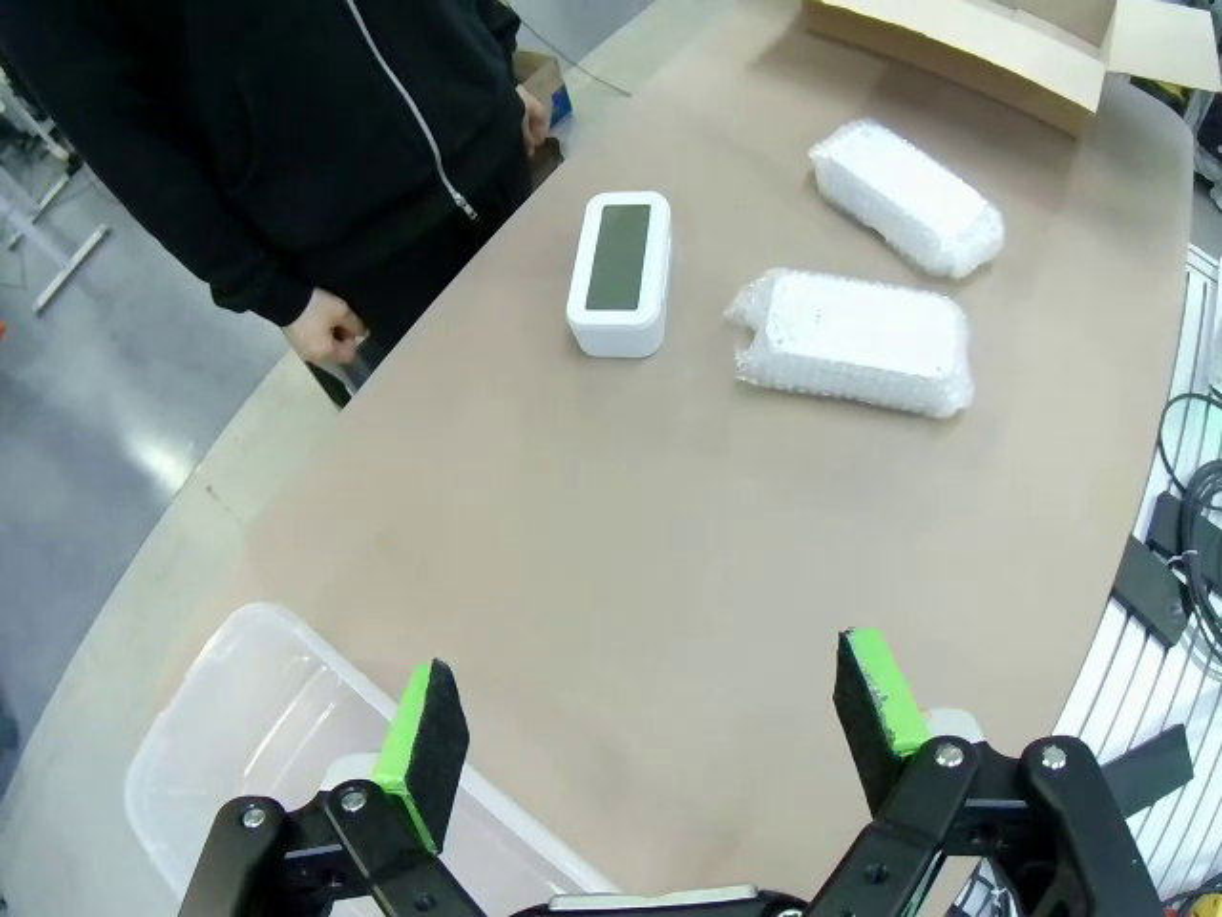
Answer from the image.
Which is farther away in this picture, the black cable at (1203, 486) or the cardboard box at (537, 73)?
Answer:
The cardboard box.
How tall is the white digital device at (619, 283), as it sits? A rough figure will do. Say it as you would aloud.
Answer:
Forty-six millimetres.
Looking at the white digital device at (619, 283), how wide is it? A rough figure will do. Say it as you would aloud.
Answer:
Seventy-one millimetres.
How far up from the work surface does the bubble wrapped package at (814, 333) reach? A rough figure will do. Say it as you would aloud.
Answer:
Fifty-three millimetres.
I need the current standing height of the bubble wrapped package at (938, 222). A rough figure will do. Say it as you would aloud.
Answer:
Fifty-three millimetres.
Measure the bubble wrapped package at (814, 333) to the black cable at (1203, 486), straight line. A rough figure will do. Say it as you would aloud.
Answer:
Five hundred six millimetres.
